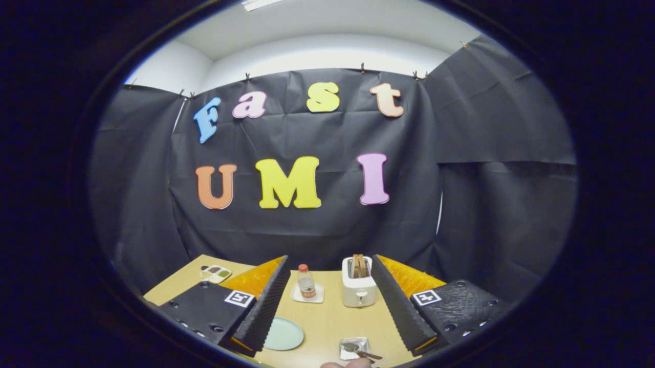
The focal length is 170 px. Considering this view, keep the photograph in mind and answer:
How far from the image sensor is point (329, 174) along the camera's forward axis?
854 millimetres

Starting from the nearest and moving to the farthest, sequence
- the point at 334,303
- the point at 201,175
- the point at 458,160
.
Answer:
the point at 334,303, the point at 458,160, the point at 201,175

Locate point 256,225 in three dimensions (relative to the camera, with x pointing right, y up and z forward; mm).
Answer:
(-426, -247, 829)

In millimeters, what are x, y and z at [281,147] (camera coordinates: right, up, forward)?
(-277, 246, 840)

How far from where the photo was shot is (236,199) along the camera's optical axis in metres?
0.822

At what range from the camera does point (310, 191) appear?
849mm

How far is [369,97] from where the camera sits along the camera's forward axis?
856 mm

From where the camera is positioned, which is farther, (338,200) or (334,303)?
(338,200)

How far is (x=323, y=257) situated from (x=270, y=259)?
1.024 ft

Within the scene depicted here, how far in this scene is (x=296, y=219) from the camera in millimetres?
845

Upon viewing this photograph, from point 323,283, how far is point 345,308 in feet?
0.669

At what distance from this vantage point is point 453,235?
651 mm

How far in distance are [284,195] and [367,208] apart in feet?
1.456

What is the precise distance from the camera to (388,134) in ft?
2.758

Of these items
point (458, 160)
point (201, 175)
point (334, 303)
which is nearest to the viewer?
point (334, 303)

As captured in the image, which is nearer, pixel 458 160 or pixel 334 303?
pixel 334 303

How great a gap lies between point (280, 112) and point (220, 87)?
692 mm

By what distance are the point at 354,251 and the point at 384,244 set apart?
0.173 m

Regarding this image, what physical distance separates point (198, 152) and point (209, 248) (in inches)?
29.37

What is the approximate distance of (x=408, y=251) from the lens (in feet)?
2.680

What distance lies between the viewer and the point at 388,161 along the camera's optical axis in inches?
32.88

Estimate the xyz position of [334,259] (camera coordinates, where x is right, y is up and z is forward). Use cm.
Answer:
(1.5, -46.8, 84.8)

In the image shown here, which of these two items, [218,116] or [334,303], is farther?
[218,116]
